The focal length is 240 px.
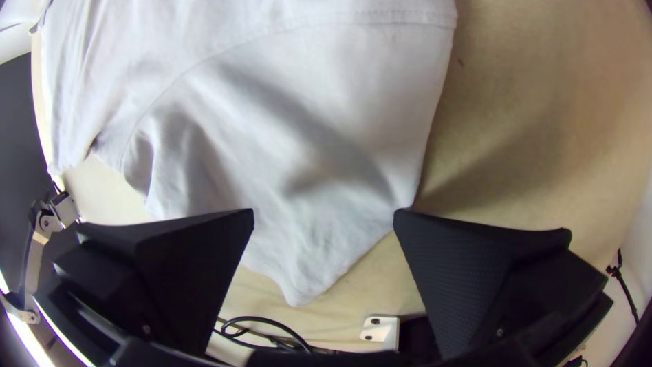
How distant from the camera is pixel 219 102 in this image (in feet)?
0.335

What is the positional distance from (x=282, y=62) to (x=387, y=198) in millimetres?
77

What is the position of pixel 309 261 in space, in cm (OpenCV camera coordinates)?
(-1.0, 4.8, 14.1)

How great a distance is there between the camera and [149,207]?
5.09 inches

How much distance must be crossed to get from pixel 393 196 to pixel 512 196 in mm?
70

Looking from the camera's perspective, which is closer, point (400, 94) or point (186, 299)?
point (186, 299)

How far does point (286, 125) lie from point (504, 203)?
0.120m

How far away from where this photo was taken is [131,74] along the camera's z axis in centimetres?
10.5

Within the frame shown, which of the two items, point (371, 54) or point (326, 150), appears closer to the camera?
point (371, 54)

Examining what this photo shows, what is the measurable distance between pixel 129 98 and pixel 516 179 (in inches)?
9.65

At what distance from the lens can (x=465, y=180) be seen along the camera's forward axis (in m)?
0.100

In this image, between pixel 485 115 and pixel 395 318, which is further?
pixel 395 318

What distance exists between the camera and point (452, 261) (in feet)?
0.216

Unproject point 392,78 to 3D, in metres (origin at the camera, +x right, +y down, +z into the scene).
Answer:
(0.025, -0.039, 0.080)

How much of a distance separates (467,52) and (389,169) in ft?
0.201

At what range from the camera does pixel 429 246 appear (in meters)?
0.079

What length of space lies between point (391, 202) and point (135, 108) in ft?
0.569

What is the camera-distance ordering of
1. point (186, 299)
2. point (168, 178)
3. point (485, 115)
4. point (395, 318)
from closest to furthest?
1. point (186, 299)
2. point (485, 115)
3. point (168, 178)
4. point (395, 318)

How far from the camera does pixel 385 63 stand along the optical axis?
0.255 feet

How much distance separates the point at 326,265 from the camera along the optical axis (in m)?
0.140

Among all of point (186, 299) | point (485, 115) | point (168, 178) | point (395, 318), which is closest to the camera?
point (186, 299)

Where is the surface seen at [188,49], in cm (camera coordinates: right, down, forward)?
(-7.1, -6.5, 9.0)

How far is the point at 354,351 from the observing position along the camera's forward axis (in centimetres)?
22.5
